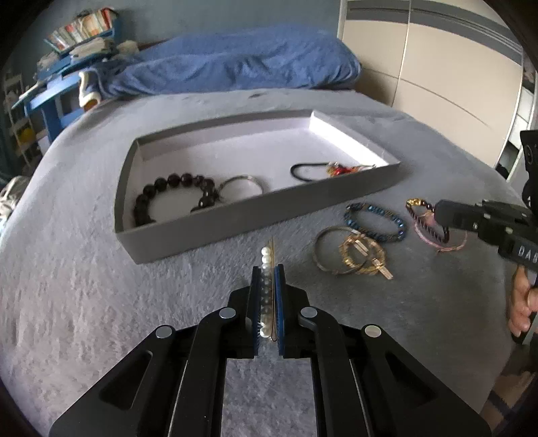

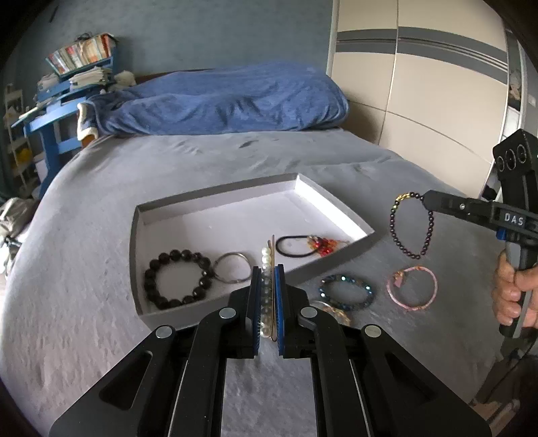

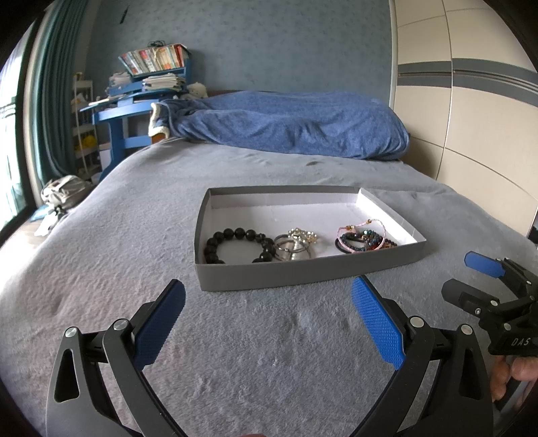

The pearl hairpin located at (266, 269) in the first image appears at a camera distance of 0.119 m.
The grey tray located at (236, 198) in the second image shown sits 0.342 m from the camera.
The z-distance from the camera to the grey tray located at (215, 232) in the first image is 0.146 m.
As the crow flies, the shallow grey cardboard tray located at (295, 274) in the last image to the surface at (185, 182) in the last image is 0.380 m.
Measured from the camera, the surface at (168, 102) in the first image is 0.521 m away.
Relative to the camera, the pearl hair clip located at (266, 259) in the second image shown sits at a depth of 0.126 m.
